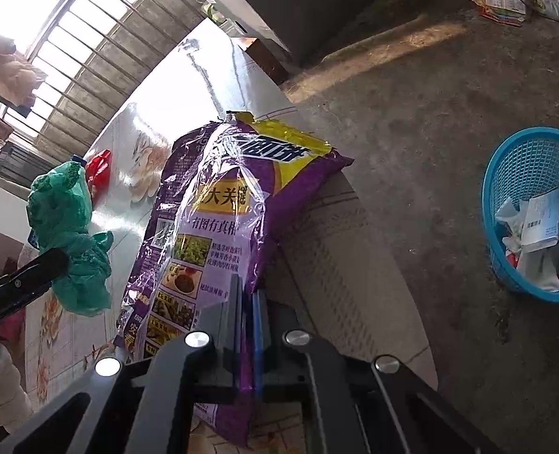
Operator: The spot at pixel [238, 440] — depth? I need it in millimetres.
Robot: Approx. 112 millimetres
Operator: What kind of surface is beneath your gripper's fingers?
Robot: It is a pale tabletop with a rounded end.
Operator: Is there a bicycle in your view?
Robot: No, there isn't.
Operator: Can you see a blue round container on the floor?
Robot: Yes, there is one.
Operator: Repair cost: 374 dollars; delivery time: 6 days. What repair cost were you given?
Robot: The repair cost is 374 dollars.
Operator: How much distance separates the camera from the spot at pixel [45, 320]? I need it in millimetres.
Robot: Approx. 341 millimetres
